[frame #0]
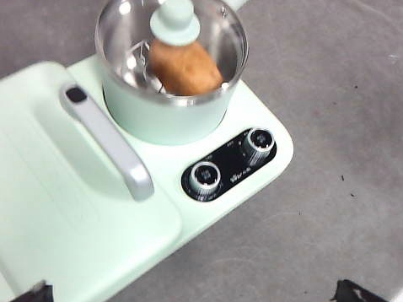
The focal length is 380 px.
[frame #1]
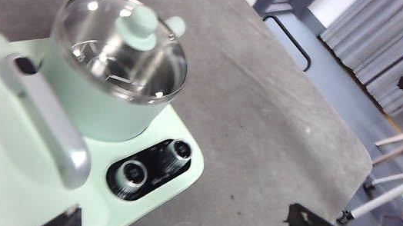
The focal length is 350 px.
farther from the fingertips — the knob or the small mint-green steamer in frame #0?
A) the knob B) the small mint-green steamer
A)
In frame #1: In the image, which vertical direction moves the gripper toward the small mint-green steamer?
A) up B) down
A)
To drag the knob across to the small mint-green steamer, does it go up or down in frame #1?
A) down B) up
B)
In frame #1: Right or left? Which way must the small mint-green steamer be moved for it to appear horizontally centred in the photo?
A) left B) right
B)
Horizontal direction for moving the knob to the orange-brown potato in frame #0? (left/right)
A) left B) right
A)
